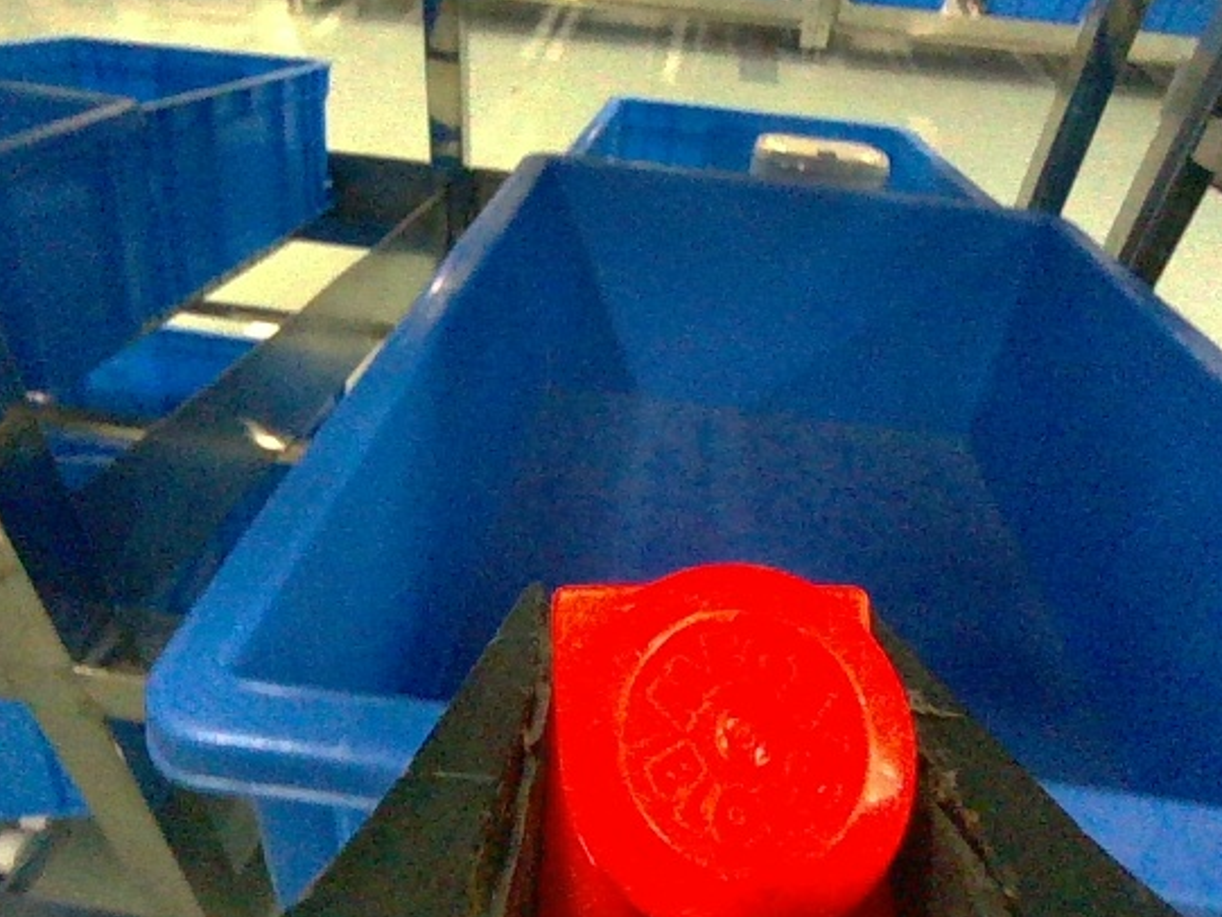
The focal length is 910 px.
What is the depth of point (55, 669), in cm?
42.2
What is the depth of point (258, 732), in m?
0.185
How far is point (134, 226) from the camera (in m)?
0.675
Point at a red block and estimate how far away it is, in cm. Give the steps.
Position in the image: (730, 746)
Edge pixels: (551, 745), (915, 759)
Size in pixels = sqrt((915 - 551)^2 + (759 - 745)^2) = 364 px
Real size ≈ 2.8 cm
Distance from the camera = focal length * real size / size in pixels = 910 * 2.8 / 364 = 7.0 cm
